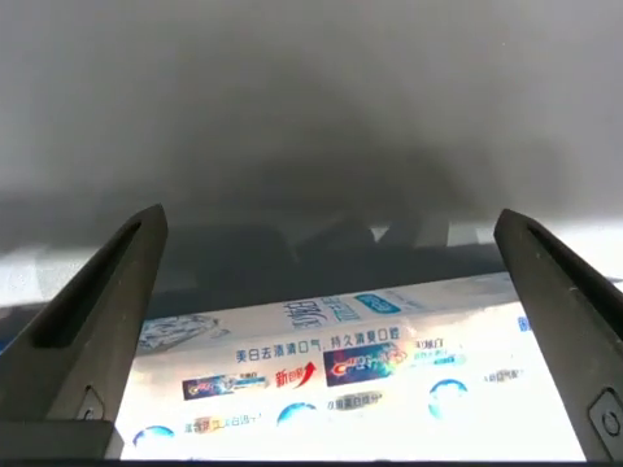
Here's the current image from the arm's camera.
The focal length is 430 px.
### Depth of the surface at [207, 209] from the viewer?
around 14.8 centimetres

### What's the range from the camera to the surface at [487, 42]?
around 16.8 centimetres

### Can you estimate how far the surface at [462, 90] is from the surface at [563, 209]?
around 6.0 centimetres

### Compute the depth of the surface at [563, 209] in camera coordinates.
around 16.5 centimetres

### Please tell me the depth of the surface at [537, 136] as seen from the camera.
around 16.7 centimetres

### Camera distance of the surface at [361, 107]?
around 15.9 centimetres

### how far between the surface at [207, 209] and the surface at [234, 206]
around 0.9 centimetres

